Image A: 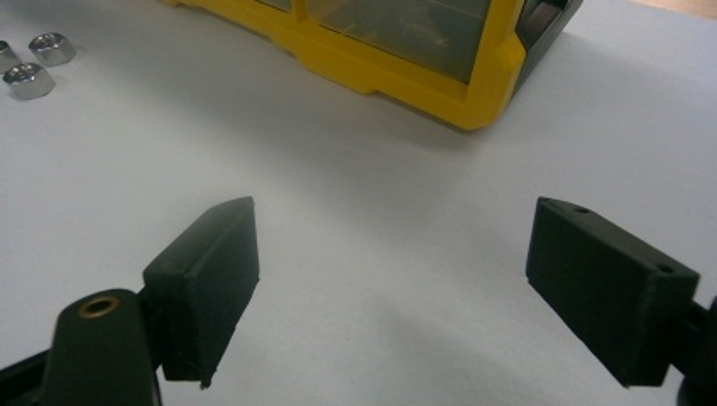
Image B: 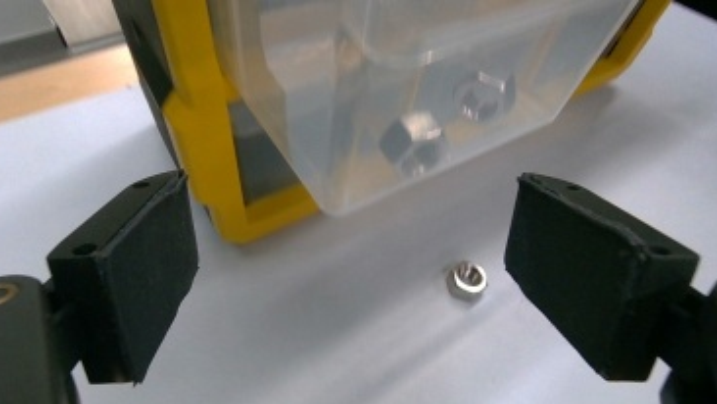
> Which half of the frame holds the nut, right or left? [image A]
left
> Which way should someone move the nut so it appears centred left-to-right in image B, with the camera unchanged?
left
